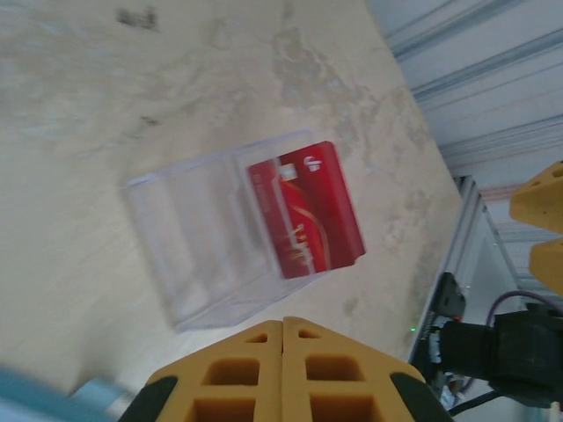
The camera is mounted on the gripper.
The case at x=193, y=246 lies at roughly 24.6 centimeters from the camera.
Along the camera's viewing axis, the red card at x=303, y=211 is 23.8 centimeters out.
The surface at x=484, y=339 has a depth from the camera of 38.8 centimeters.
The distance from the camera to the surface at x=335, y=247 is 23.8 centimeters.
